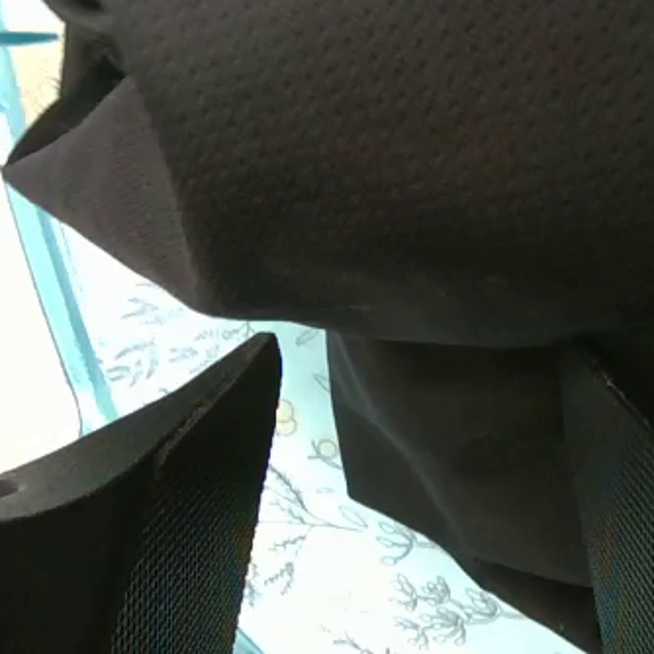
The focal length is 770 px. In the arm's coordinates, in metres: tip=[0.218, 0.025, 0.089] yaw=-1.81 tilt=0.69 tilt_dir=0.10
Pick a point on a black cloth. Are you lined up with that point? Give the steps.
Black cloth: at (467, 75)
Where the gripper would land if lowered vertically: (418, 350)
Gap right in the image ≈ 0.020 m
Gap up in the image ≈ 0.052 m
Image right, in the arm's axes = (cos(yaw), sin(yaw)) = (cos(-1.81), sin(-1.81)) = (-0.237, -0.972)
Image up, in the arm's axes = (-sin(yaw), cos(yaw)) = (0.972, -0.237)
Move = gap right * image right + gap up * image up = 0.020 * (-0.237, -0.972) + 0.052 * (0.972, -0.237) = (0.046, -0.032) m
New position = tip + move = (0.218, 0.025) + (0.046, -0.032) = (0.264, -0.007) m
Length of the move = sqrt(0.046^2 + (-0.032)^2) = 0.056 m
Lined up (within 0.02 m)? 0.056 >= 0.02, so no
